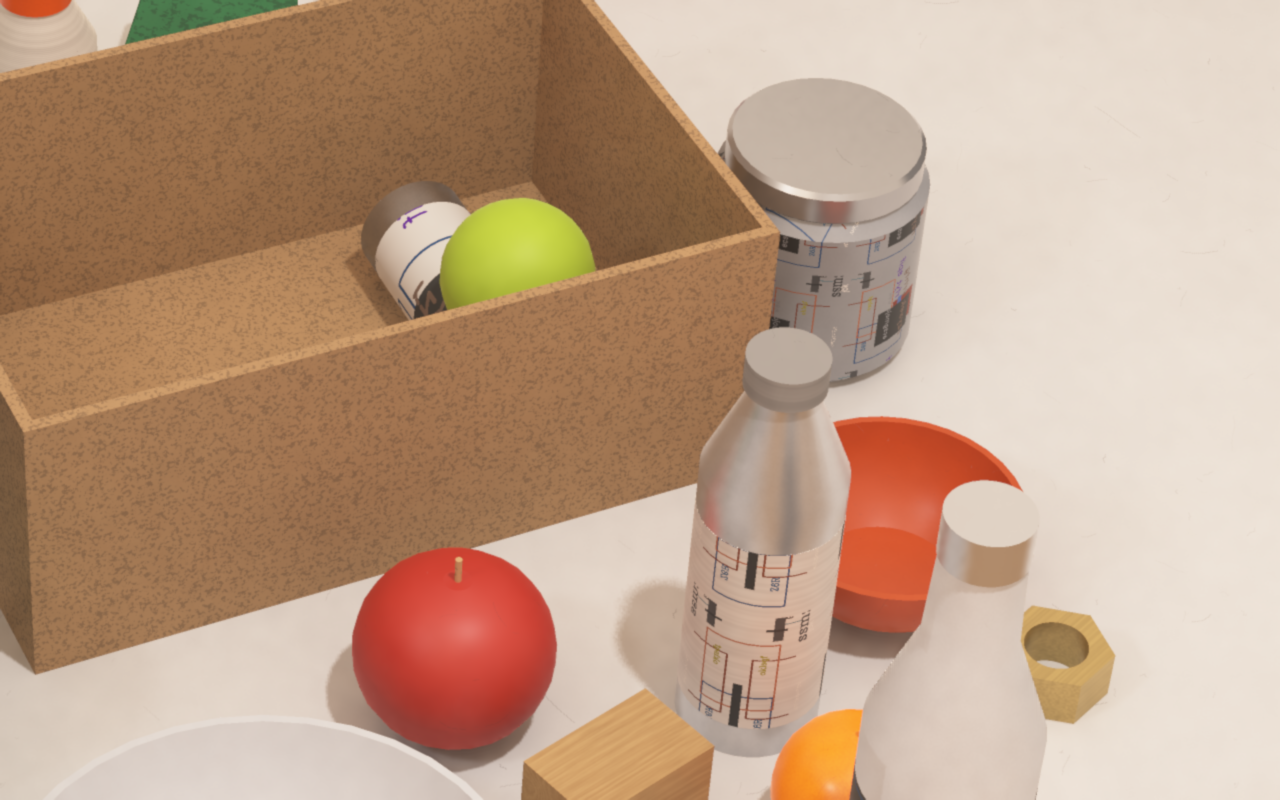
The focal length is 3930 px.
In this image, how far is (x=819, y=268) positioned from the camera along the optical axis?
1553mm

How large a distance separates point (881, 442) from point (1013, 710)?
301 millimetres

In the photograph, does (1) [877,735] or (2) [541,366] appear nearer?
(1) [877,735]

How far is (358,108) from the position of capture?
5.287 ft

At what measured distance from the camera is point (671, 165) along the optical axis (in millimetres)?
1545

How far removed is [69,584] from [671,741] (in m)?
0.229

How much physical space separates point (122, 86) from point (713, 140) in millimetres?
292

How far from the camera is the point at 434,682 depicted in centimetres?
138.8

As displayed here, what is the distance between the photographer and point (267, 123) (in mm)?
1594

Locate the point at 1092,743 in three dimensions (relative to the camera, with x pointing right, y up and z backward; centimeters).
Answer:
(16.8, -12.8, -145.7)

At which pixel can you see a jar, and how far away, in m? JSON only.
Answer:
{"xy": [837, 210], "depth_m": 1.538}

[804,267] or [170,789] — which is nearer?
[170,789]

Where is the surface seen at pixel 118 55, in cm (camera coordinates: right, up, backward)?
(-20.4, 13.5, -153.7)

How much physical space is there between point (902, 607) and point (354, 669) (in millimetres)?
204

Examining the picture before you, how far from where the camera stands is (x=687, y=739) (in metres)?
1.382

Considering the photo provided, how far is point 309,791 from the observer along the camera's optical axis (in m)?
1.370

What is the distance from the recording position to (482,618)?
4.567ft

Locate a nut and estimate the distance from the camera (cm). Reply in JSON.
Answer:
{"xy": [1072, 651], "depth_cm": 148.0}

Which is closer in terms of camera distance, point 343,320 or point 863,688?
point 863,688
